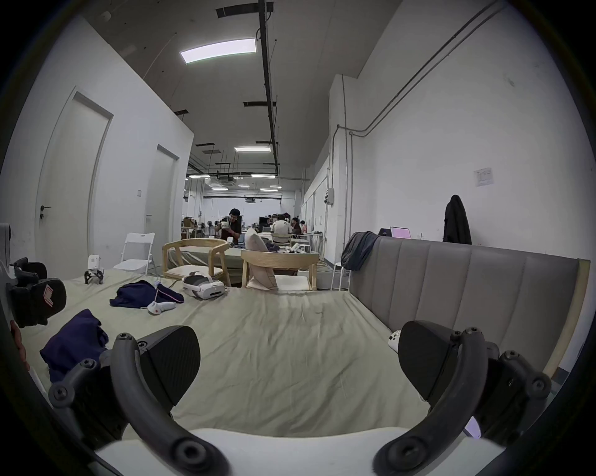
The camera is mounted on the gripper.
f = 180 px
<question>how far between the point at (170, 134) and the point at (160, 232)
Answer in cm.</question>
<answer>About 192.5cm apart.</answer>
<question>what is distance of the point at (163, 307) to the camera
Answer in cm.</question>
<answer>The camera is 59.0cm from the point at (163, 307).</answer>
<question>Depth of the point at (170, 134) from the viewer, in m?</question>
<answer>Roughly 2.442m from the viewpoint.</answer>
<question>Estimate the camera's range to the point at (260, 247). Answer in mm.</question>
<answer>The depth is 1065mm.</answer>
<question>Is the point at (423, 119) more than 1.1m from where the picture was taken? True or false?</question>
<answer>True</answer>
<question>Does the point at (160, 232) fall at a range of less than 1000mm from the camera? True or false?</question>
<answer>False</answer>
